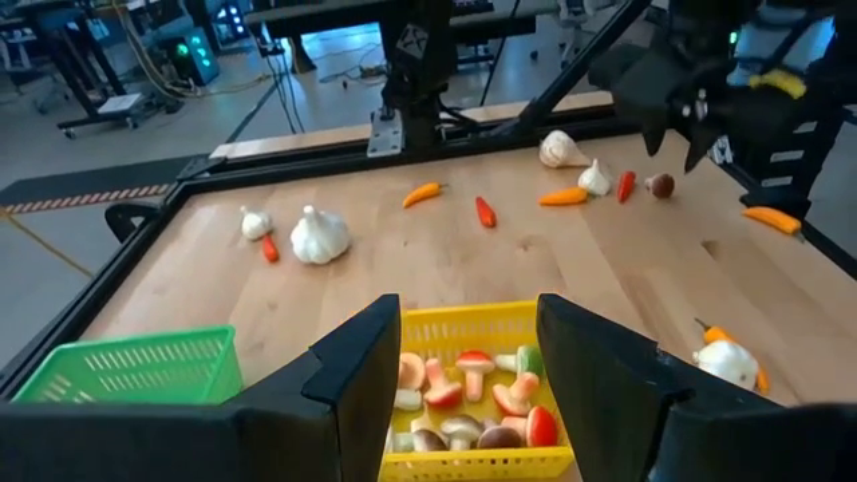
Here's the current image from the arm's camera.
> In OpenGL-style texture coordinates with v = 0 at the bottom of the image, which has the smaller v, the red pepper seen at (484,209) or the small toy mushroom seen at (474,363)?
The small toy mushroom.
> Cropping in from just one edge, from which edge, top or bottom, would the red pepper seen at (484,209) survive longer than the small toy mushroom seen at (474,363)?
Bottom.
